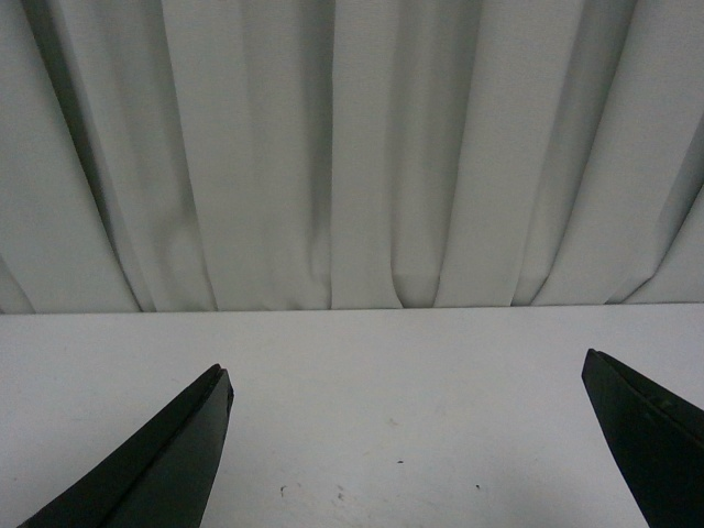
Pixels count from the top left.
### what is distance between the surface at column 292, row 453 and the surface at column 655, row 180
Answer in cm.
44.2 centimeters

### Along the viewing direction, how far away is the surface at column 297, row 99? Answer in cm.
40.8 centimeters

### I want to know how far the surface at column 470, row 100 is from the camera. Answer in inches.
15.8 inches

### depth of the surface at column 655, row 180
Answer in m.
0.439 meters

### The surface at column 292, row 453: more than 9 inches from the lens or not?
yes

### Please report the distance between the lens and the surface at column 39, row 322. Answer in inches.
21.5 inches

